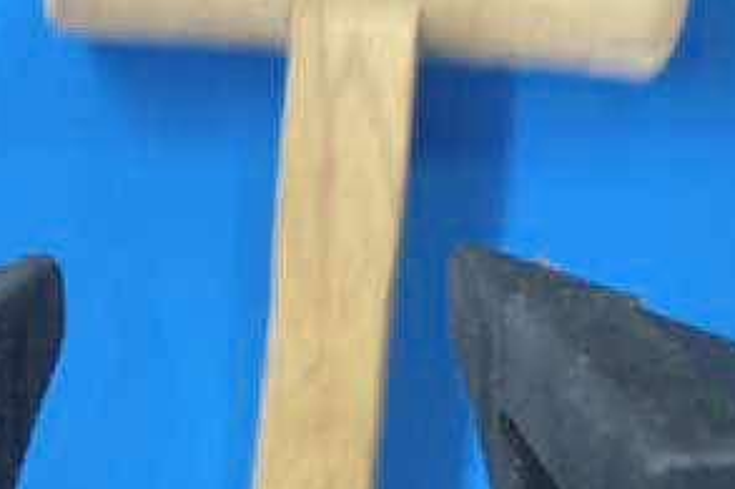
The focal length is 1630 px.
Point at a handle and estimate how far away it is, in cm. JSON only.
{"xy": [332, 407], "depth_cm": 25.8}
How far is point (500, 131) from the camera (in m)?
0.30
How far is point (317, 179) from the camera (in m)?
0.27
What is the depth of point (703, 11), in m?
0.30
